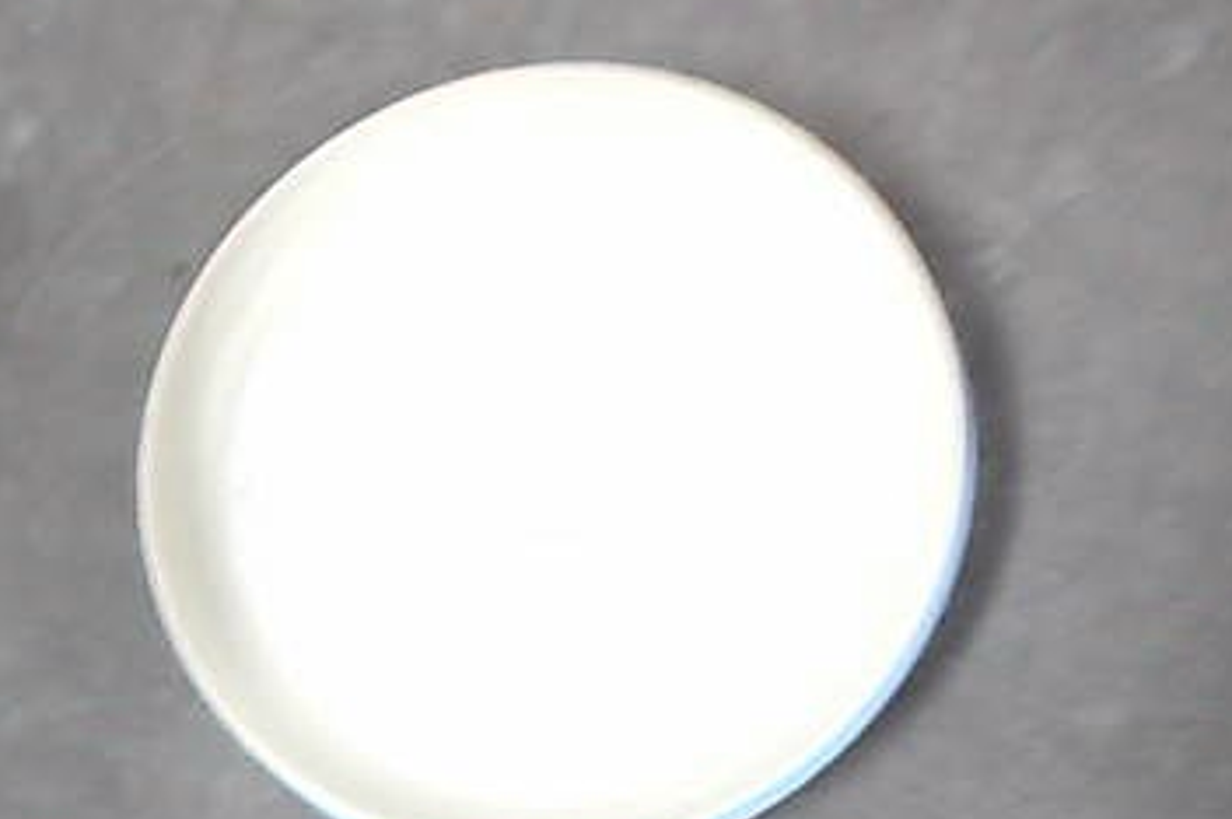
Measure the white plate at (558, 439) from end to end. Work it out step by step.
Actual size ≈ 20.3 cm
Edges: (262, 762), (853, 171)
Apparent size = √((853 - 262)² + (762 - 171)²) = 836 px
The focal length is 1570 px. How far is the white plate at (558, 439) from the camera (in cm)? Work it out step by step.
Depth = focal length · actual size / apparent size = 1570 · 20.3 / 836 = 38.1 cm
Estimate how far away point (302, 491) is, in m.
0.42
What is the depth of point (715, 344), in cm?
40.8
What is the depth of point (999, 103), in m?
0.41
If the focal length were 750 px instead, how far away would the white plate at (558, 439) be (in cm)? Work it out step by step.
Depth = focal length · actual size / apparent size = 750 · 20.3 / 836 = 18.2 cm
